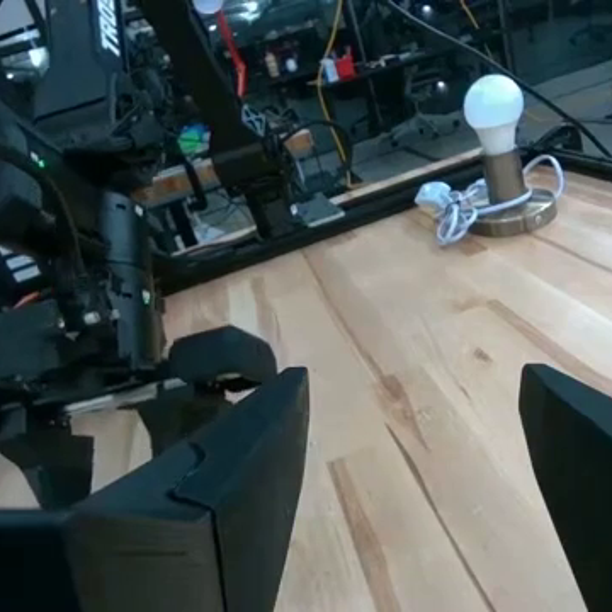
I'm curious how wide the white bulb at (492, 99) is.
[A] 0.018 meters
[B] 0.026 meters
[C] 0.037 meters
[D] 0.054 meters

[D]

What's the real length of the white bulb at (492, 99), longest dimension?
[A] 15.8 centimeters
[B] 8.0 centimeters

[B]

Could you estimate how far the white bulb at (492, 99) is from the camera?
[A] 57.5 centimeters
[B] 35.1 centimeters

[A]

